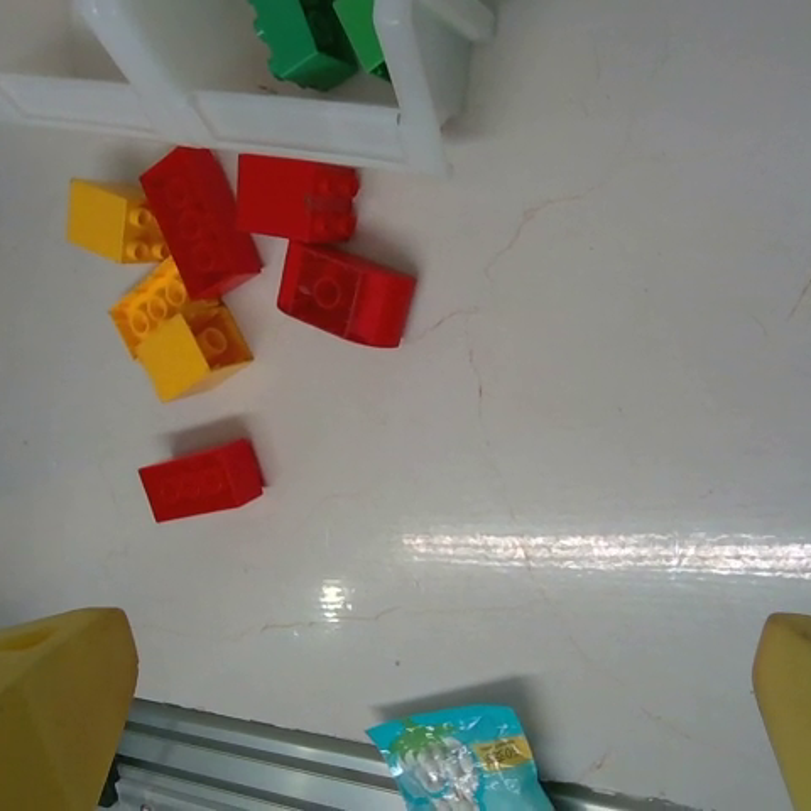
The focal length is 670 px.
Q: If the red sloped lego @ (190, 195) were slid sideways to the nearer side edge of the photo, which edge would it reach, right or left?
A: Left
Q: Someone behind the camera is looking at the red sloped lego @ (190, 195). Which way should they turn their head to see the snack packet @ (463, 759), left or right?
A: Right
